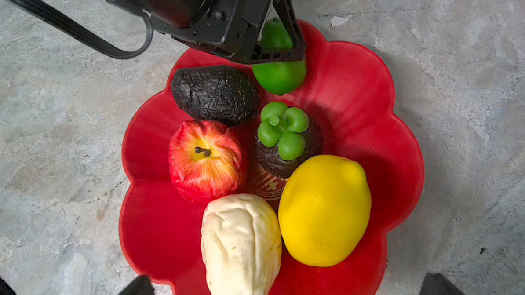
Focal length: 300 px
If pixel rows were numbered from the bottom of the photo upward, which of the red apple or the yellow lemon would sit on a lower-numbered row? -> the yellow lemon
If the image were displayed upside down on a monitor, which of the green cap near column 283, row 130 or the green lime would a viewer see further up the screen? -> the green cap
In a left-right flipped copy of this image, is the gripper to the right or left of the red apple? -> left
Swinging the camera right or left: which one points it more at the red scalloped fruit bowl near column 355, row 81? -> right
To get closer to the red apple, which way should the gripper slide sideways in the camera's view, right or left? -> left
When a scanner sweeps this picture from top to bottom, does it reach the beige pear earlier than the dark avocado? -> no
